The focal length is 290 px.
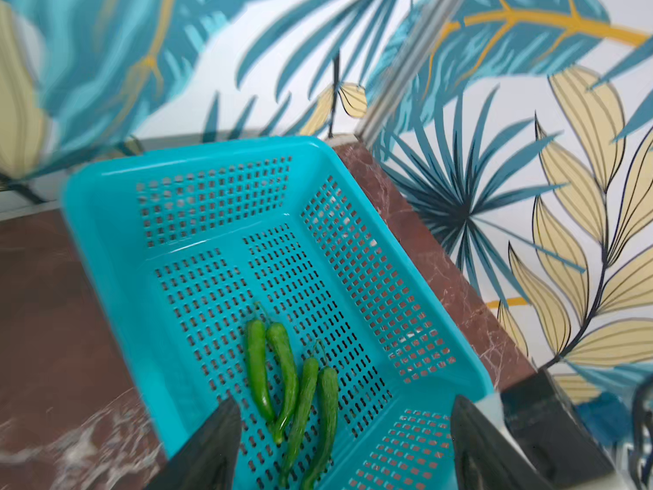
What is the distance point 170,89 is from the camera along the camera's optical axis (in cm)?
32.1

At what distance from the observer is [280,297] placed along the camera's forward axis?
0.36 metres

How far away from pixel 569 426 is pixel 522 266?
0.48 meters

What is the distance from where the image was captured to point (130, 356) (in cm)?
18.7

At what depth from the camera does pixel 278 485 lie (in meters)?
0.27

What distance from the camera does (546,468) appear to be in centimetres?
11.2

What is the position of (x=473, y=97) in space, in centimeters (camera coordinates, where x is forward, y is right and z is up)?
(47.9, 25.0, 23.3)

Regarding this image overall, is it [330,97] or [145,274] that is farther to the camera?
[330,97]

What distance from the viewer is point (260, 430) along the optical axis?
0.29 m

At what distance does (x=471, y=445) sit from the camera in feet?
0.25

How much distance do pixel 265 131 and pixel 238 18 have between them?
0.16 m

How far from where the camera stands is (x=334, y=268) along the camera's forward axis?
0.40 m

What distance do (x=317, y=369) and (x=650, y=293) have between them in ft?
1.62

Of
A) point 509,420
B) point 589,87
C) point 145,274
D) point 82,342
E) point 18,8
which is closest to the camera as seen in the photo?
point 509,420

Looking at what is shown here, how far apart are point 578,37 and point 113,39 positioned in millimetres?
531

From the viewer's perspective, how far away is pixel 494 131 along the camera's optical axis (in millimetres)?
472

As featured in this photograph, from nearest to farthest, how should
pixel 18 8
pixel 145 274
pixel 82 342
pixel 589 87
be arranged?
pixel 18 8
pixel 82 342
pixel 145 274
pixel 589 87

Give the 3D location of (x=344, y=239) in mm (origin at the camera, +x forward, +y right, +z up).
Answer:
(374, 24, 7)

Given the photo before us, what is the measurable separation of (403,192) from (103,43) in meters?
0.53

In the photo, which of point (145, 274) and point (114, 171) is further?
point (145, 274)

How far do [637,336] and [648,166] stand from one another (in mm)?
248

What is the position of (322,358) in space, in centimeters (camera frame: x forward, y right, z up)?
(34.5, -0.3, -12.5)

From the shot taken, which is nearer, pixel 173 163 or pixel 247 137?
pixel 173 163
